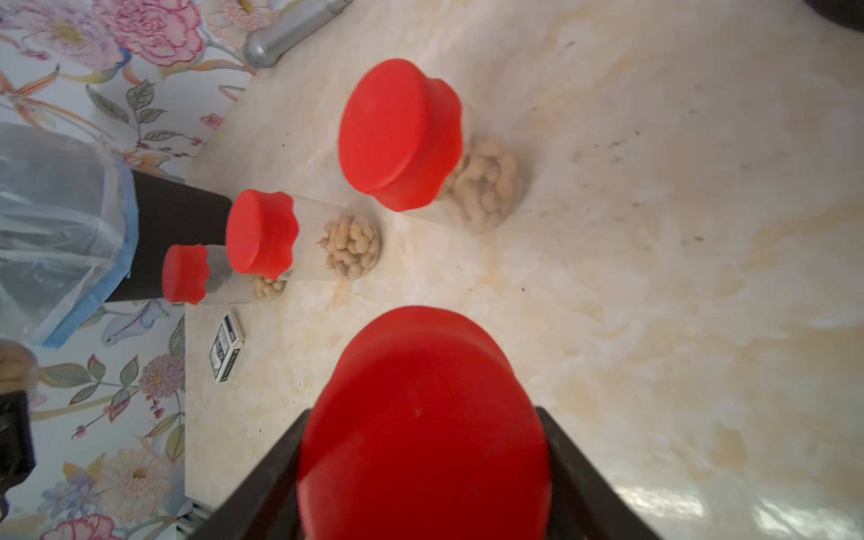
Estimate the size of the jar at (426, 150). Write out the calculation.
Actual size ~ 13.3 cm
Edge pixels: (347, 104), (517, 204)
Size in pixels = sqrt((517 - 347)**2 + (204 - 104)**2) = 197 px
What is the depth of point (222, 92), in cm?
58.5
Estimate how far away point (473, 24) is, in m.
0.279
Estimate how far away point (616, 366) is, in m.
0.193
